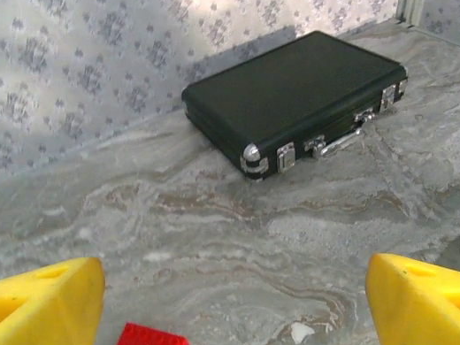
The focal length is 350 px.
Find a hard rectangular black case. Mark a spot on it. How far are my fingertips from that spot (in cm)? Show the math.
Where the fingertips would meet: at (233, 275), depth ≈ 9.3 cm
Hard rectangular black case: at (294, 99), depth ≈ 48.9 cm
Ahead = object depth − fingertip depth = 48.9 − 9.3 = 39.6 cm
Right of the fingertips ≈ 9.2 cm
Down from the fingertips ≈ -9.9 cm
Distance = √(ahead² + right² + down²) = √(39.6² + 9.2² + (-9.9)²) = 41.8 cm
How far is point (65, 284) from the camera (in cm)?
7.5
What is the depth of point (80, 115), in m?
0.571
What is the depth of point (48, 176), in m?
0.539
